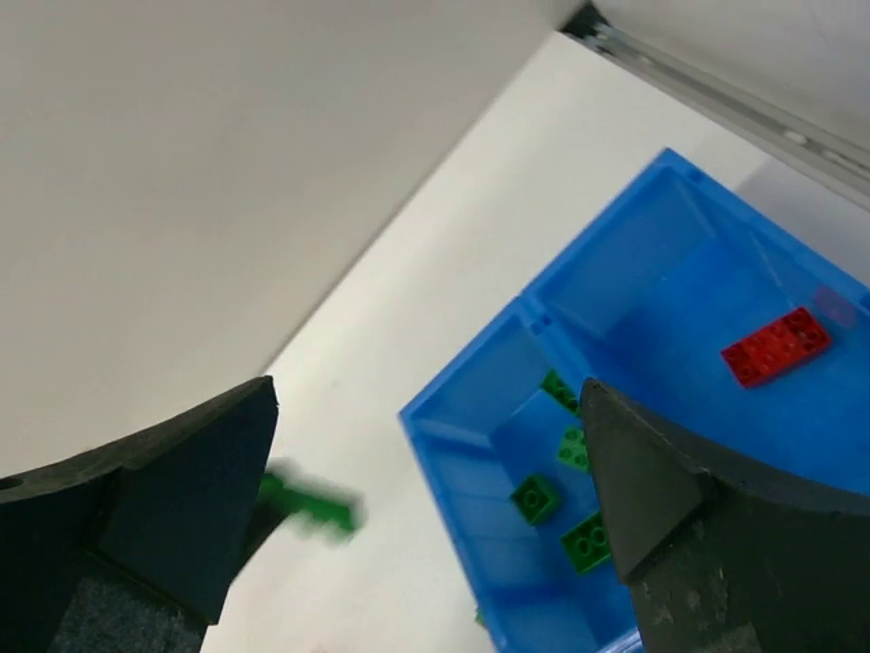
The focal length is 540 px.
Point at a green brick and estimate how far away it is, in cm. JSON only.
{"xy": [536, 499], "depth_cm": 45.3}
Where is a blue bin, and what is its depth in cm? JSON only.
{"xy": [677, 271], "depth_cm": 45.7}
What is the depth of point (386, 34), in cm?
59.3
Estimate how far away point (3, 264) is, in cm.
59.0
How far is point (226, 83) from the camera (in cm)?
56.0
